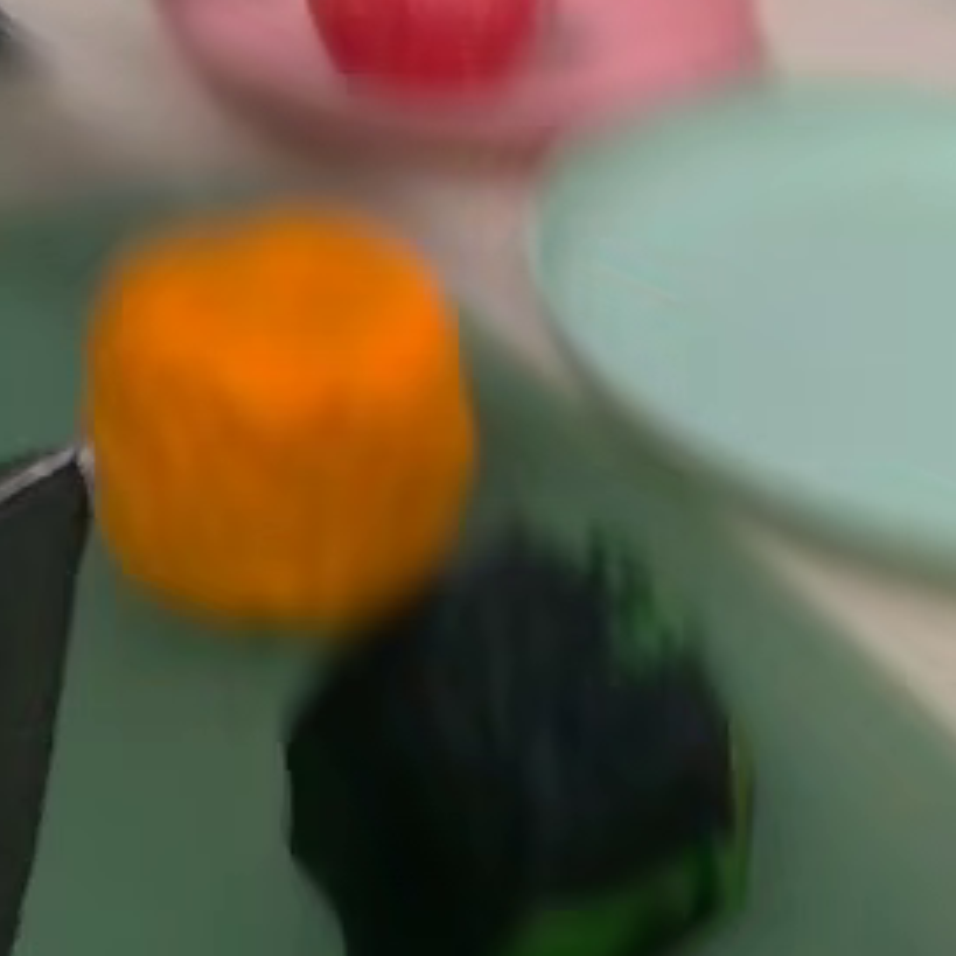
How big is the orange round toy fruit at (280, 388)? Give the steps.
Physical size ≈ 7.2 cm
Opposite edges: (280, 211), (280, 625)
Apparent size = 625 - 211 = 414 px
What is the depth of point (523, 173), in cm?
38.9
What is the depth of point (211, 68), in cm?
42.1
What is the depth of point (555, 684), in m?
0.164
